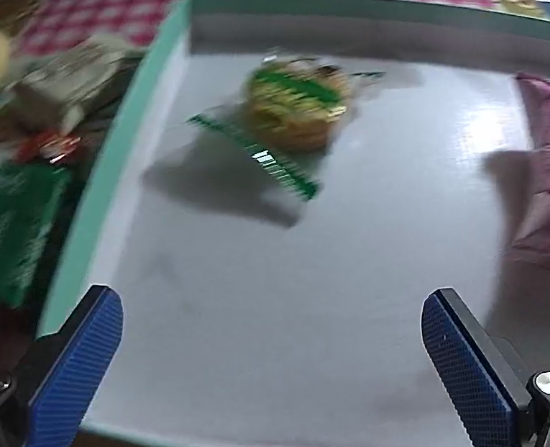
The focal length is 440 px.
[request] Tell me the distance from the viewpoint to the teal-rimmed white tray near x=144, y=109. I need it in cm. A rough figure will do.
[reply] ~20 cm
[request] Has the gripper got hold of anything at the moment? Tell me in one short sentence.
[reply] No, its fingers are open with nothing between them.
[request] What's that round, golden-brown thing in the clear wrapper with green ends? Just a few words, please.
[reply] A packaged snack, possibly a pastry
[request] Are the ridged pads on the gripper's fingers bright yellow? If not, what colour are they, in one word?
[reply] Blue
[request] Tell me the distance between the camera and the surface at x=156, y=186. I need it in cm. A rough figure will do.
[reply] ~20 cm
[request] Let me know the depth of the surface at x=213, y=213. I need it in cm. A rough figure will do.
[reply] ~19 cm
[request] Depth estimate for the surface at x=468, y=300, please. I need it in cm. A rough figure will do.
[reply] ~16 cm
